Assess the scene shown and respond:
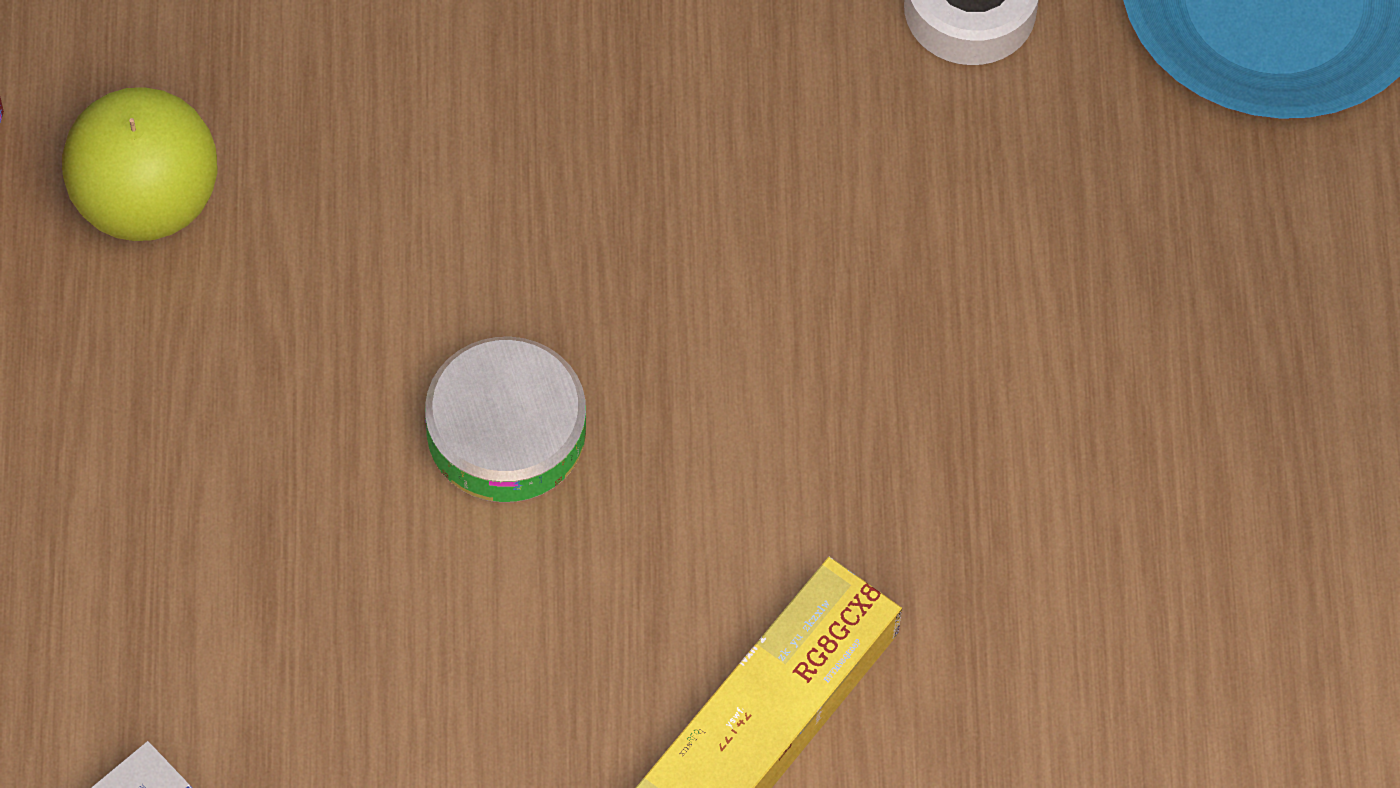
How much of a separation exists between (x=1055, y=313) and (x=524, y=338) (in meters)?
0.29

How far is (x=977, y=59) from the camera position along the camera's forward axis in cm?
256.0

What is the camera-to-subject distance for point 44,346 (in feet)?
8.14

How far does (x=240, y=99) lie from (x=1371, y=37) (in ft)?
2.07

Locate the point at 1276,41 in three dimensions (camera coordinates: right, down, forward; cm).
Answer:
(32.2, -19.7, 257.6)

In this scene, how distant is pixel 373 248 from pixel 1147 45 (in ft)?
1.45

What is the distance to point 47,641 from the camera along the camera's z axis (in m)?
2.41

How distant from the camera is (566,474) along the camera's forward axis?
2446mm

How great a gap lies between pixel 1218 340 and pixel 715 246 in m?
0.28

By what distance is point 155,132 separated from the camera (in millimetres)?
2454

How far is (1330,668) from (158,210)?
66.6 centimetres

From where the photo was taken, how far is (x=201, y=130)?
2.47 m

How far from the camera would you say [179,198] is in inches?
96.86

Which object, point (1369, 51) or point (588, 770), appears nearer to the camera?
point (588, 770)

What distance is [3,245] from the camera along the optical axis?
2507 mm

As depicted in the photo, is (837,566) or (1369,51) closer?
(837,566)

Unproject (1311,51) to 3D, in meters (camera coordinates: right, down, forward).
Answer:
(0.341, -0.191, 2.573)

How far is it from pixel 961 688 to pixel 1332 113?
1.337ft

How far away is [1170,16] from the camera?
101.37 inches

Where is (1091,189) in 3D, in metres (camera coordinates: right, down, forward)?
(0.215, -0.113, 2.537)
